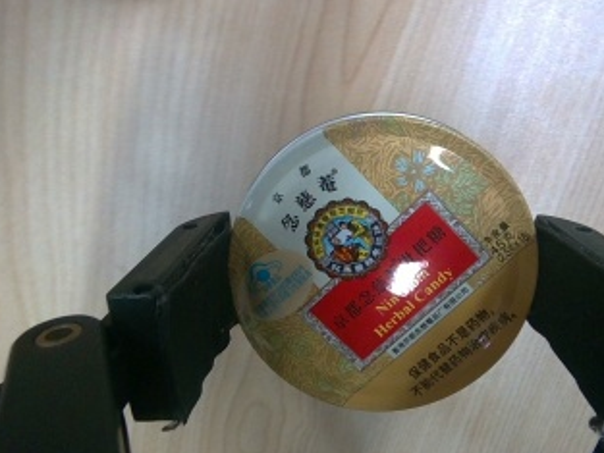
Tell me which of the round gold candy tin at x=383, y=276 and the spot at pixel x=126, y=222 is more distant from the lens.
The spot at pixel x=126, y=222.
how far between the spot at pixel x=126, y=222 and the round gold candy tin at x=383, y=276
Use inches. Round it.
4 inches.
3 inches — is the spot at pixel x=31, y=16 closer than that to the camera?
No.
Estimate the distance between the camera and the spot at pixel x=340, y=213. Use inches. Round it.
3 inches.
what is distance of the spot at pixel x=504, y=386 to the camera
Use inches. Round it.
6 inches.
